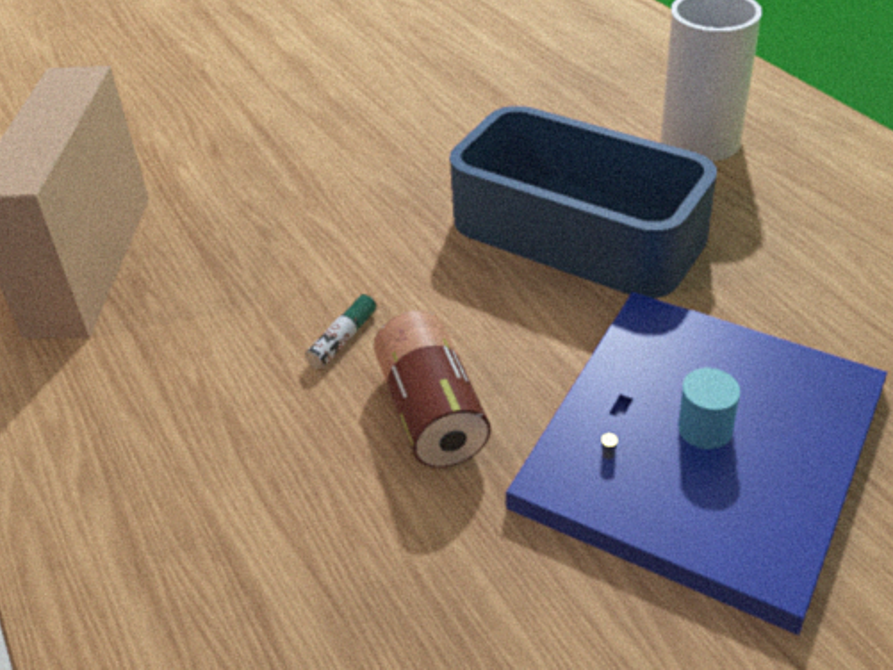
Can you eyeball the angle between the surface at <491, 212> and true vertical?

0 deg

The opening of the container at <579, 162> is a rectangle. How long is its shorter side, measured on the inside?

56 mm

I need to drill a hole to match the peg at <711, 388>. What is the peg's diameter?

21 mm

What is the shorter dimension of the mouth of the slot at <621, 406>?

6 mm

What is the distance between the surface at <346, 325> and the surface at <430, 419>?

90 mm

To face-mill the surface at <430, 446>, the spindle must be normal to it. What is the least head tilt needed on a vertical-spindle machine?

90 deg

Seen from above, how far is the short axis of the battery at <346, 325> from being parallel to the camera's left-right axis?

34 deg

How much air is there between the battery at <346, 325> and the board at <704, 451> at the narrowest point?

105 mm

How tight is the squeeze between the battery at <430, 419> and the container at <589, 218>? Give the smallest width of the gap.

77 mm

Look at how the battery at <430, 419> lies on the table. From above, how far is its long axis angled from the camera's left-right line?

72 deg

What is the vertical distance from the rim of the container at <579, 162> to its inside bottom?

36 mm

